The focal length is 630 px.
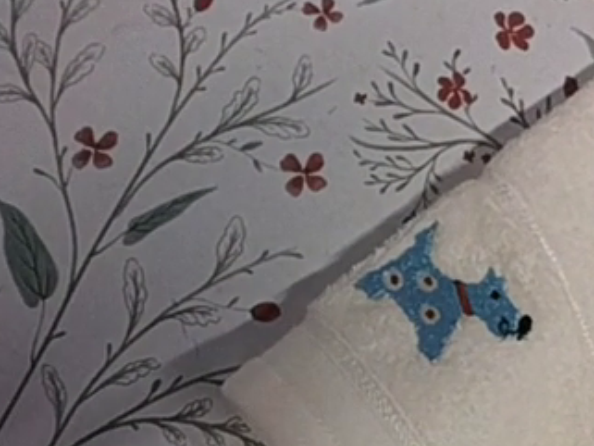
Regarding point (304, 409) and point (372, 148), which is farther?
point (372, 148)

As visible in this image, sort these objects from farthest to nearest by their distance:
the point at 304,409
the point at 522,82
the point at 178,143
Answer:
the point at 522,82 > the point at 178,143 > the point at 304,409

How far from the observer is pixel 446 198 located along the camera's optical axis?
187mm

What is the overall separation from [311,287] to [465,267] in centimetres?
4.6

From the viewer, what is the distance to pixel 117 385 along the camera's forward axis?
0.167 m

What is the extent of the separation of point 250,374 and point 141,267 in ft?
0.142

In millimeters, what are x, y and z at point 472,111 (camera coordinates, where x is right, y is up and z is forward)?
(57, 37, 199)

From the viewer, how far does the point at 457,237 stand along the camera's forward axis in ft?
0.601

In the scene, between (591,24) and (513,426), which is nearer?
(513,426)

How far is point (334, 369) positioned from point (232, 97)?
8.5cm

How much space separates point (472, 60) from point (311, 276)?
9.1 cm

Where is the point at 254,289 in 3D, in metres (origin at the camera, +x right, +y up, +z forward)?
(-0.012, -0.019, 0.178)

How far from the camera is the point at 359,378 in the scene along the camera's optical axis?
0.165 meters

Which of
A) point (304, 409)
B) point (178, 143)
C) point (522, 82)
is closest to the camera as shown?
point (304, 409)

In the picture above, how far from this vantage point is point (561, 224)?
190mm

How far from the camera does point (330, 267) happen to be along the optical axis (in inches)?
7.18

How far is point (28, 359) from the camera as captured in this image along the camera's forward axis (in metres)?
0.165

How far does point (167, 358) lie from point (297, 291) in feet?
0.136

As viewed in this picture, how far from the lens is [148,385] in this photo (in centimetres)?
16.8

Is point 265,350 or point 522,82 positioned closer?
point 265,350

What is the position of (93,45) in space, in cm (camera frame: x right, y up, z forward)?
(-6.4, 5.5, 18.4)

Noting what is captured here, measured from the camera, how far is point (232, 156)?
0.184 m

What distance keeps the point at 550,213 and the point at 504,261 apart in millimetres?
24
